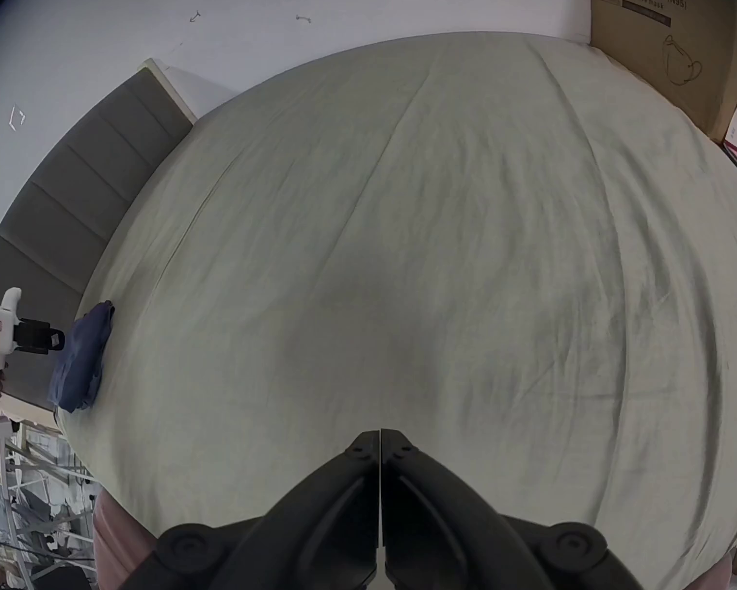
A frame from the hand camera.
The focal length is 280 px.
From the camera, how far is pixel (277, 298)? Give it in millimeters. A rough figure will do. 219
How far into the scene is pixel (247, 259), counting from the camera? Give it in millimeters. A rough figure will do. 255
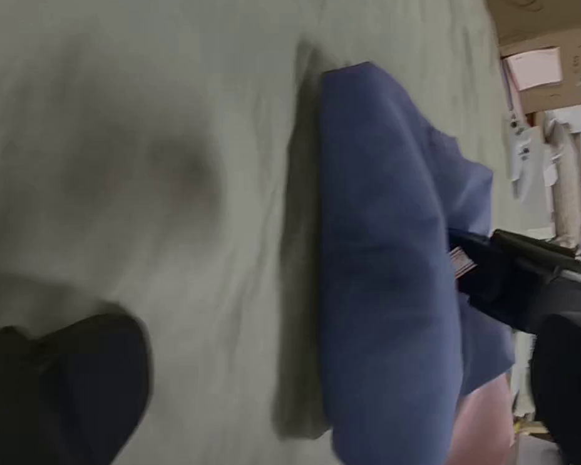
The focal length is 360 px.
From the camera, how far is pixel (402, 439)? Give it in millimeters. A rough figure will do. 132
How far into the scene is pixel (342, 434), counting from the camera? Give it in millimeters. A rough figure will do. 144
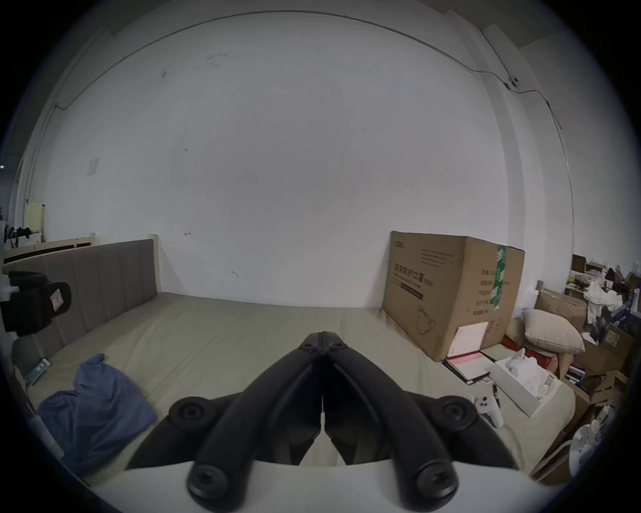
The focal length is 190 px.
From the camera, how far is pixel (354, 122)? Give it in millimeters. A rough figure will do. 985
How far into the scene is pixel (313, 144), counting from the camera? Give it in millimeters. A rough figure will do. 988
